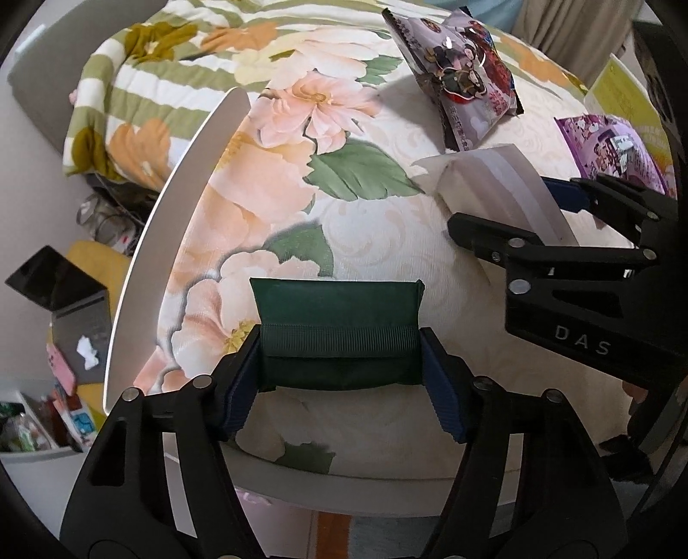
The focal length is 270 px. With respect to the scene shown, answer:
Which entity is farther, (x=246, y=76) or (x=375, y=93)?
(x=246, y=76)

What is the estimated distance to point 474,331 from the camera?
124 millimetres

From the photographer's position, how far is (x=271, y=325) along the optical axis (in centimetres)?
10.1

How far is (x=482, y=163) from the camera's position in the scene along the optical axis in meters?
0.117

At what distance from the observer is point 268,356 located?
0.097 m

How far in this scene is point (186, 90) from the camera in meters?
0.426

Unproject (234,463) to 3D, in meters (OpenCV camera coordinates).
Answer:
(-0.047, 0.087, 0.083)

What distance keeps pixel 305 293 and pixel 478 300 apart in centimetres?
9.1

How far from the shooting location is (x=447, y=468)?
0.315ft

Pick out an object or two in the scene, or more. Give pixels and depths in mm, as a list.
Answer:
- dark green packet [337, 332]: 102 mm
- round table [142, 241]: 90 mm

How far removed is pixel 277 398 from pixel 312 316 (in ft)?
0.147

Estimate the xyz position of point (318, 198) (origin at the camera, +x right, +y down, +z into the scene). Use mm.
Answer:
(-14, -36, 144)

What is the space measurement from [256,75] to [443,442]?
662 millimetres

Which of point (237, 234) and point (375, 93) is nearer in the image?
point (237, 234)

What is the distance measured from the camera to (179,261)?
11.9cm

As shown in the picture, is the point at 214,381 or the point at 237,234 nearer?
the point at 214,381

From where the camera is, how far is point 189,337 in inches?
4.48

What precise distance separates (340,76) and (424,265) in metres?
0.170
